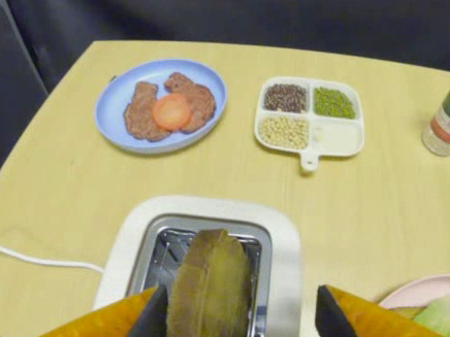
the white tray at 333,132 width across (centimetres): 16.2
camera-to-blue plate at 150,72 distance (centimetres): 52.9
